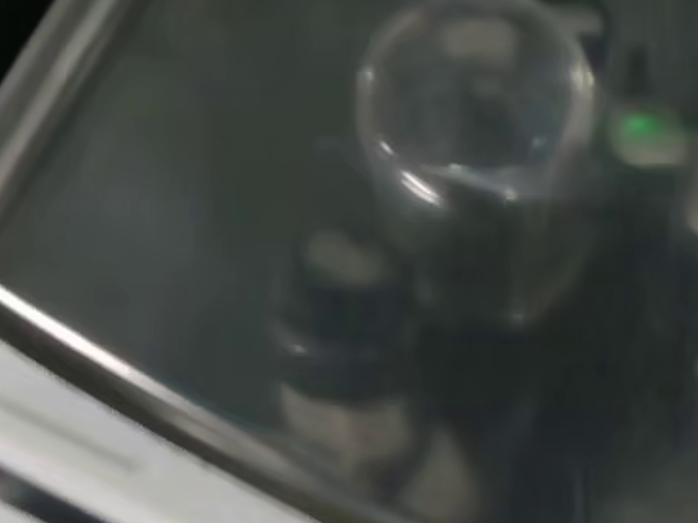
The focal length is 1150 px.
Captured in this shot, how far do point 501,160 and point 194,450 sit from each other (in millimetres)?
69

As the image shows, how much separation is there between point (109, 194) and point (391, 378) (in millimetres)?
56

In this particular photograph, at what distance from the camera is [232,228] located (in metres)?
0.193

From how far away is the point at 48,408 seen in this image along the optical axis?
20.3cm

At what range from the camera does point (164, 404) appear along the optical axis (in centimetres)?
17.9

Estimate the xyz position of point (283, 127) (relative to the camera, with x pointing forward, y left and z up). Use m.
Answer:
(0.198, 0.011, 0.023)

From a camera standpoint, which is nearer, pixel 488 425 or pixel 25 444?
pixel 488 425

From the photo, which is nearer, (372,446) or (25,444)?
(372,446)

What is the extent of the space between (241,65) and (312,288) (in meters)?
0.043

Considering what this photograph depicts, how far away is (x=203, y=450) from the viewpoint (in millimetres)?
175

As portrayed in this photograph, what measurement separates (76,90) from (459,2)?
0.068 m

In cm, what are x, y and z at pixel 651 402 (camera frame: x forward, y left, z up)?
(17.8, -4.7, -2.2)

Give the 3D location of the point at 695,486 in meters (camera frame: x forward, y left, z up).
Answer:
(0.174, -0.053, -0.034)

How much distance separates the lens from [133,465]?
0.198 meters

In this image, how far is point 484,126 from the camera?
0.642 ft

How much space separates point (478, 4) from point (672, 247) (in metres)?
0.055

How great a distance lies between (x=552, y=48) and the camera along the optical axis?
0.654 feet

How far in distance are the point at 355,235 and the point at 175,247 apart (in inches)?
1.15

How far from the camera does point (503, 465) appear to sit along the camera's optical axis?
177 millimetres

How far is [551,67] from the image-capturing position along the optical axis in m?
0.198

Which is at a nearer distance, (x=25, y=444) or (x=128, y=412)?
(x=128, y=412)
